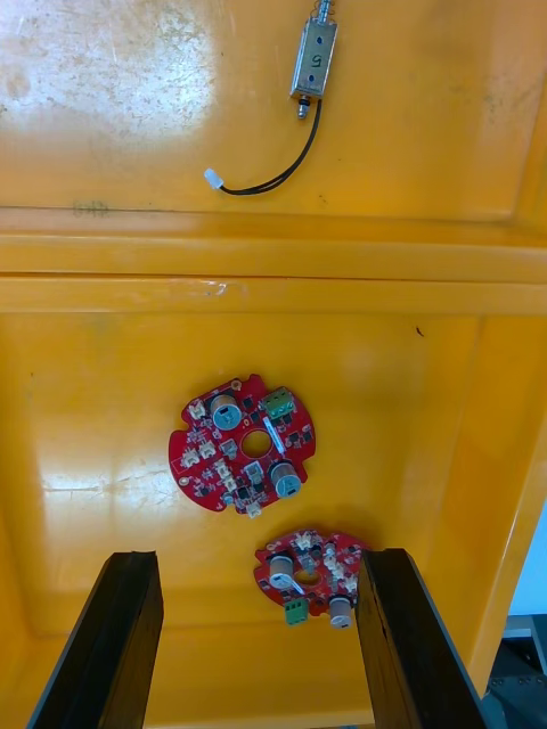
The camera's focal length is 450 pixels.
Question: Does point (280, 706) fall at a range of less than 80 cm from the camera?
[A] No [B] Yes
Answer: B

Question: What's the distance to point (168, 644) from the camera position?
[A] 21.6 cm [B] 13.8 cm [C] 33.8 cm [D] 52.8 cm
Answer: C

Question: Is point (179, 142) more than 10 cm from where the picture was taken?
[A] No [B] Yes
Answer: B

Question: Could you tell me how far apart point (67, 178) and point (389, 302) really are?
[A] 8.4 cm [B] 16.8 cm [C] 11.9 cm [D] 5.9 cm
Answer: B

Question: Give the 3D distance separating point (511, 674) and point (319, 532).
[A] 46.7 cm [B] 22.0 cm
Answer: A

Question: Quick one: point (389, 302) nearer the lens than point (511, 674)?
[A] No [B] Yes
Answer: B

